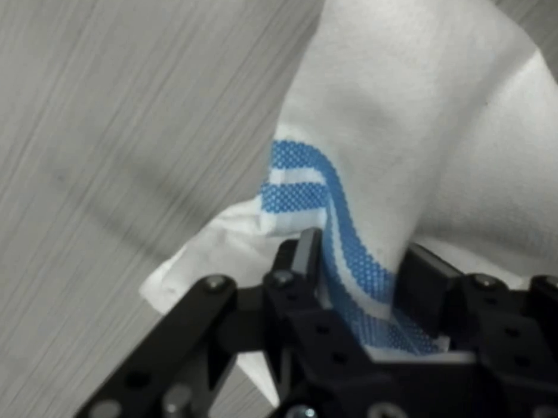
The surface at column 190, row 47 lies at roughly 155mm from the camera.
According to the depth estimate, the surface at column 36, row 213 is 192mm from the camera.
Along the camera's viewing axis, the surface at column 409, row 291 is 153mm out.
